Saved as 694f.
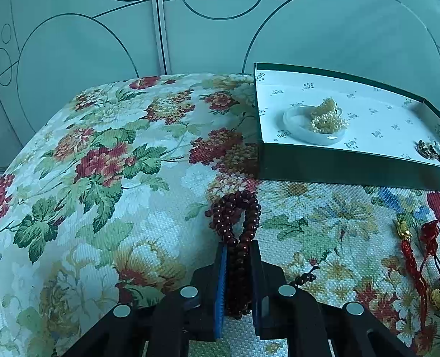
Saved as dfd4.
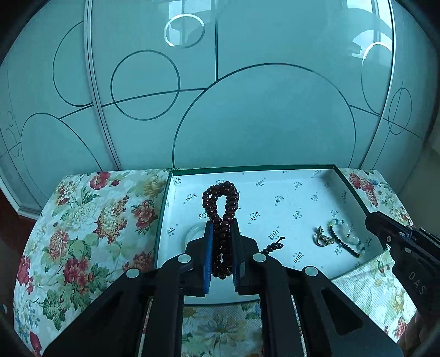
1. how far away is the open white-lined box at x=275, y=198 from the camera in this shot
280 mm
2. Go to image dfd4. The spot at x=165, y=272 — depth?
61 mm
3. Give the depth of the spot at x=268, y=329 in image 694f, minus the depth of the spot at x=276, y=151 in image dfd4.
-316 mm
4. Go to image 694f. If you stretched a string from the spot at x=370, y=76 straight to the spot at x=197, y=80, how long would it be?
339 mm
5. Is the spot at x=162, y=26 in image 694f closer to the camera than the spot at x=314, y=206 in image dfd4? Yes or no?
no
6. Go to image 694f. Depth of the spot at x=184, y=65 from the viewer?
398 mm
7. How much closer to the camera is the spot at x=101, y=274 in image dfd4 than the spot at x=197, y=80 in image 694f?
169 mm
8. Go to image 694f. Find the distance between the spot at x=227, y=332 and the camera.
96 mm
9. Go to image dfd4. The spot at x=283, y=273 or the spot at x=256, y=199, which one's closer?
the spot at x=283, y=273
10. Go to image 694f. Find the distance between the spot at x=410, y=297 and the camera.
88 mm
